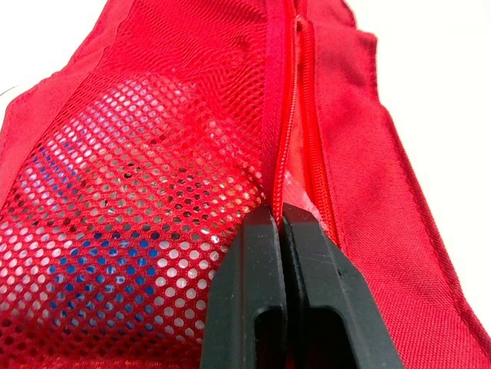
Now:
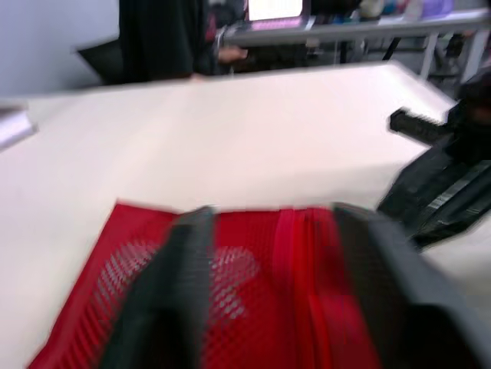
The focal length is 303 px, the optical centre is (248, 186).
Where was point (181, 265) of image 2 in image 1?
on the gripper
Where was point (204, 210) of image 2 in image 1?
on the gripper
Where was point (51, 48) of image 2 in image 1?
out of view
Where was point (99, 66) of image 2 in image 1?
out of view
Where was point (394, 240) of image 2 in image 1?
on the gripper
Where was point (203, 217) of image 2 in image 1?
on the gripper
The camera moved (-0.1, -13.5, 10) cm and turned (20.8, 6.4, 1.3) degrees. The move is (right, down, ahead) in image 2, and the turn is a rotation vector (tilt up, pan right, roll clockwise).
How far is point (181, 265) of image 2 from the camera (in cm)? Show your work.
Match in image 1: it moves with the camera, so can't triangulate
Estimated depth ≈ 6.7 cm
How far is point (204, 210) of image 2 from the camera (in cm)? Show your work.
Match in image 1: it moves with the camera, so can't triangulate
Estimated depth ≈ 9.3 cm
